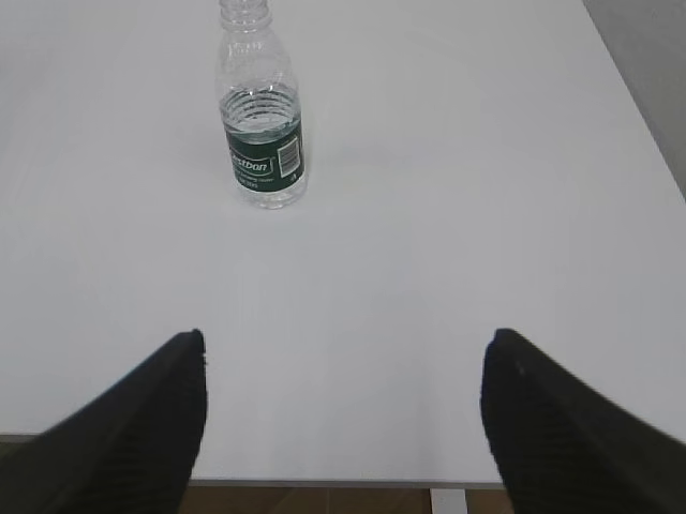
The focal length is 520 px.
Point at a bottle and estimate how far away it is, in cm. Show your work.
Location: (262, 106)
Endpoints: (218, 107), (298, 99)
Apparent span = √((298 - 218)² + (107 - 99)²) = 80 px
Physical span ≈ 5.7 cm
Depth = focal length · physical span / apparent span = 520 · 5.7 / 80 = 37.0 cm
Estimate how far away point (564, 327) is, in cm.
37.5
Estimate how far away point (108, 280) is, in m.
0.398
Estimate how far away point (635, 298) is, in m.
0.389
